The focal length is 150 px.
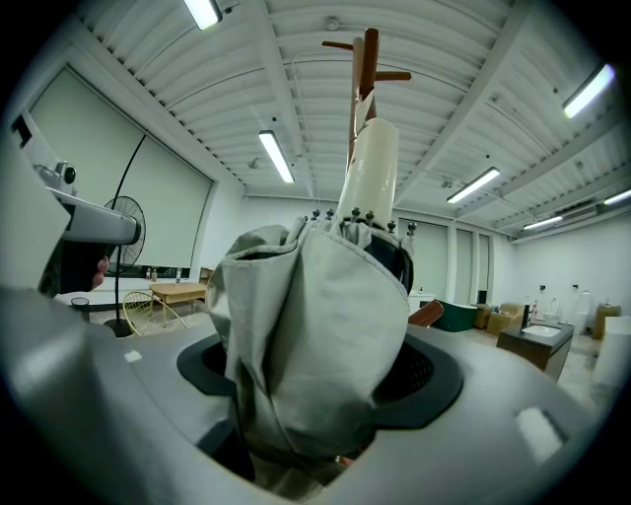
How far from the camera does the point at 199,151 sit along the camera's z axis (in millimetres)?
1985

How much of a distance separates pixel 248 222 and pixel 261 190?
0.861 m

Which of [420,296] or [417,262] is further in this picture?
[417,262]

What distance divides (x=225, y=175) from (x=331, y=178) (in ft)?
7.577

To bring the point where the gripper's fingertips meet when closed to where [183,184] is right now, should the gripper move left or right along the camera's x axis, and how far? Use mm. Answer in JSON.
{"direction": "left", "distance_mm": 2453}

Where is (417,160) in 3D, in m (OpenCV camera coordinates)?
(1.541, -1.322, 1.808)

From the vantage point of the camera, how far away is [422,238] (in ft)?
10.048

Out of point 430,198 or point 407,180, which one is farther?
point 430,198

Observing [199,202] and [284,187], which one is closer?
[199,202]

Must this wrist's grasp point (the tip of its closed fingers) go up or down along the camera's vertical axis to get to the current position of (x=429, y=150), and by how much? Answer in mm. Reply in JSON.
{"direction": "up", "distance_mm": 1365}

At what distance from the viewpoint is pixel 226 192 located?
295.7cm

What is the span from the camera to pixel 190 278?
2.541 metres

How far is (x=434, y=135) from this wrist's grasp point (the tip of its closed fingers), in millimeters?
2387

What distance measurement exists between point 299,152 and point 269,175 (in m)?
1.276

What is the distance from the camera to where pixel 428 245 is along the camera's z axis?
3.028 meters

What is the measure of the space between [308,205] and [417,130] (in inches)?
102.03

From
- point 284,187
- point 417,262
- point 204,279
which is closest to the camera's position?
point 204,279

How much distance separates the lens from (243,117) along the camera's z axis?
1.504m

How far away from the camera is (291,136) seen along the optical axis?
1.644 metres

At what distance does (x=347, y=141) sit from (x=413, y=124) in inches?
35.03

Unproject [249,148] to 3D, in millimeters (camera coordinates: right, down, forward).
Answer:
(-1122, -1685, 2137)

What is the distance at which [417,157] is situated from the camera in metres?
1.746

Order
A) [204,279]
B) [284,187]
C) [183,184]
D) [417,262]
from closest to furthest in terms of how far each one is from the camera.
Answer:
[183,184], [204,279], [417,262], [284,187]

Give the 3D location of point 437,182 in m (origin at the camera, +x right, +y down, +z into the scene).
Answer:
(2.196, -1.167, 2.128)

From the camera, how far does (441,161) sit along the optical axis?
1.627m

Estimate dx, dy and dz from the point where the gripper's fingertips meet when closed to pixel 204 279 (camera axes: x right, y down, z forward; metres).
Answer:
(-2.243, 0.599, 2.458)

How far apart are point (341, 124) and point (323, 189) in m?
1.780
